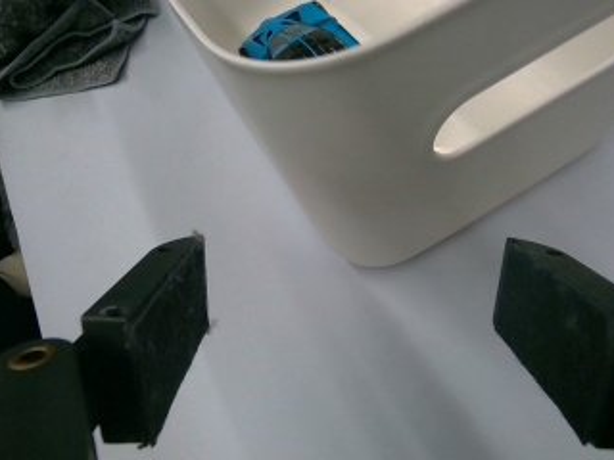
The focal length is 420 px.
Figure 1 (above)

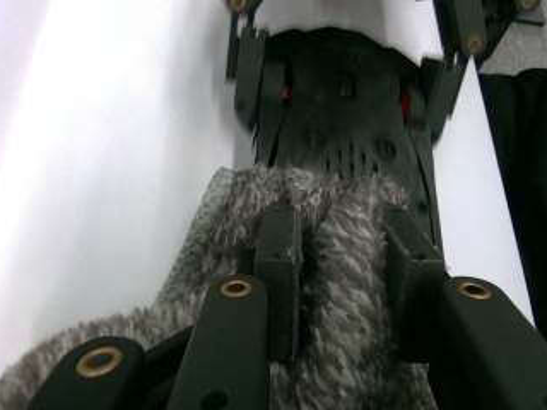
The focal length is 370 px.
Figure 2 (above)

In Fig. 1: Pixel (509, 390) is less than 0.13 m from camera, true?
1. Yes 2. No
2
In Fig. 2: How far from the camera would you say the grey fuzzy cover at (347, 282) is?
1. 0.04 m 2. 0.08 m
2
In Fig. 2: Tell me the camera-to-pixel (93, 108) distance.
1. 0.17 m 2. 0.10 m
1
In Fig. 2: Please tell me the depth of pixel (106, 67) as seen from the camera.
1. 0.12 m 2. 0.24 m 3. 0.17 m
3
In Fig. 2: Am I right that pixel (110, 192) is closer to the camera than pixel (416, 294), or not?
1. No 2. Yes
1
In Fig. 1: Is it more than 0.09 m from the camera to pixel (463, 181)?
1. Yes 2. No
1
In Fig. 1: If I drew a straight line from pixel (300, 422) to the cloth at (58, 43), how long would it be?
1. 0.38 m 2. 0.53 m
1
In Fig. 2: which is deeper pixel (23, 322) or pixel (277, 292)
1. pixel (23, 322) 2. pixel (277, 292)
1
